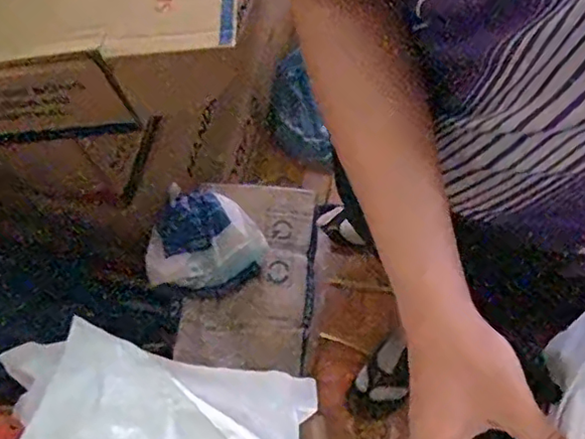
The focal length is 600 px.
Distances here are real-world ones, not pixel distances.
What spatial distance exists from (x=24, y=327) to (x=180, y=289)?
0.303 m

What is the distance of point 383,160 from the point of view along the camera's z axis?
0.394 metres

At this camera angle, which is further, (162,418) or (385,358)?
(385,358)

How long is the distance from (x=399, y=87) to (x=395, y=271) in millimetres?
118

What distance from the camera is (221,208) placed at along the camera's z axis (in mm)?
1084

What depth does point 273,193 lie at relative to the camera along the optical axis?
1112 millimetres

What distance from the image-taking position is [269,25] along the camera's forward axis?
1.390 metres

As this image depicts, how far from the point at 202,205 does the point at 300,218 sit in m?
0.180

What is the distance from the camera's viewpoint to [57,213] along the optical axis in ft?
3.229

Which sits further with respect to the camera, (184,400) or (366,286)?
(366,286)

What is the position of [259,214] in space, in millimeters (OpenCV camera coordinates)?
(-61, -8, 1093)

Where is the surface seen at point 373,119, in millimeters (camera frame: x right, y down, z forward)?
(53, -66, 392)

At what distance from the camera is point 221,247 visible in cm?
105.8

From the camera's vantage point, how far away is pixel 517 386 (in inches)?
12.87

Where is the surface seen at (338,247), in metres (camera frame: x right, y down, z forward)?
(0.104, 0.062, 1.340)

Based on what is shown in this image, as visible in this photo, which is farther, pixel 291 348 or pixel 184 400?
pixel 291 348

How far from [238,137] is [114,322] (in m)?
0.535

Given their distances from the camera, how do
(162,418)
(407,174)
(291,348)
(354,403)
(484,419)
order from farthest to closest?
(354,403)
(291,348)
(162,418)
(407,174)
(484,419)

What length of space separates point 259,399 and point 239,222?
1.458 ft

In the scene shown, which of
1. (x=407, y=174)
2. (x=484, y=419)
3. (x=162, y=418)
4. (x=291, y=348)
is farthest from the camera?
(x=291, y=348)

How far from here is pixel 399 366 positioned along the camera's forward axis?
1.314 meters

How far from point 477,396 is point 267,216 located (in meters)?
0.787

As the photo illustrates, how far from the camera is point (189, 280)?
1038 millimetres
